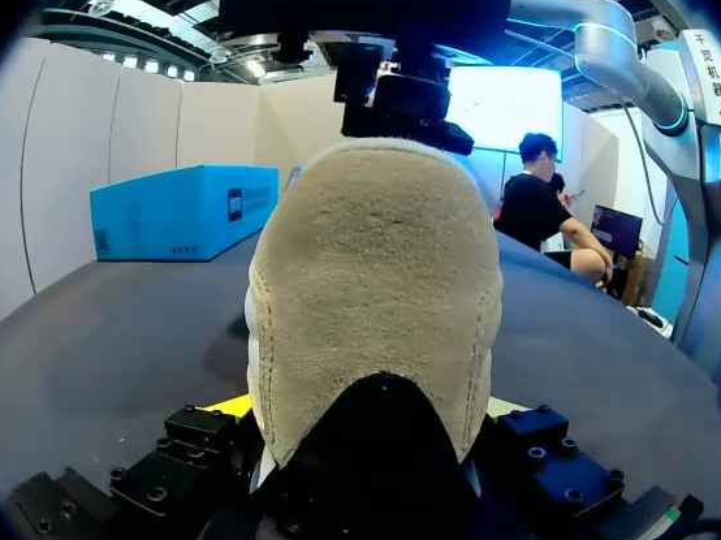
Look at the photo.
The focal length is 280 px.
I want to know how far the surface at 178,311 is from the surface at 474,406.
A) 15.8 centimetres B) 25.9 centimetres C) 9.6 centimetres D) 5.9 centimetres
B) 25.9 centimetres
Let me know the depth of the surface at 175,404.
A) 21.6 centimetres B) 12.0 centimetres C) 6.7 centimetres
B) 12.0 centimetres
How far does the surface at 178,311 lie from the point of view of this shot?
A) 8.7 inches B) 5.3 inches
A) 8.7 inches
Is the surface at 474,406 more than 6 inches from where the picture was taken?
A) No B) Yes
A) No
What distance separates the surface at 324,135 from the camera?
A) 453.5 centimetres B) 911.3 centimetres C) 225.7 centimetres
C) 225.7 centimetres
